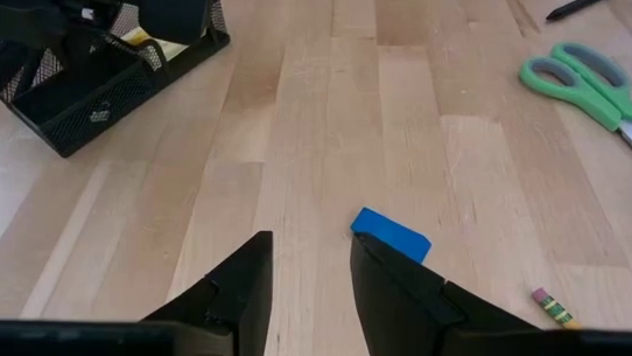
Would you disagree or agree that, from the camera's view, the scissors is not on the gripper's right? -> Disagree.
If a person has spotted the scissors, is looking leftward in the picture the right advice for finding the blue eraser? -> Yes.
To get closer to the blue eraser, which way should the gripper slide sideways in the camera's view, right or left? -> Right.
